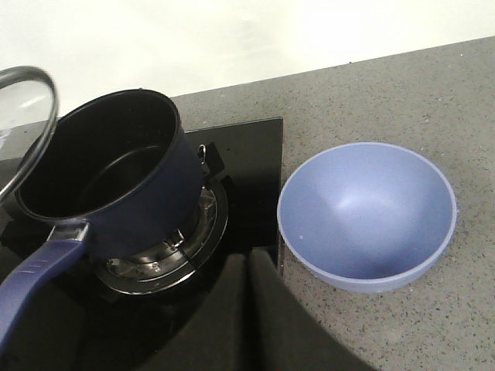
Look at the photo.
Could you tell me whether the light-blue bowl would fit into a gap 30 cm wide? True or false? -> true
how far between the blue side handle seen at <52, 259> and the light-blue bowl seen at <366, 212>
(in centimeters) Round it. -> 29 cm
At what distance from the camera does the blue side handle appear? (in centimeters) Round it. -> 29 cm
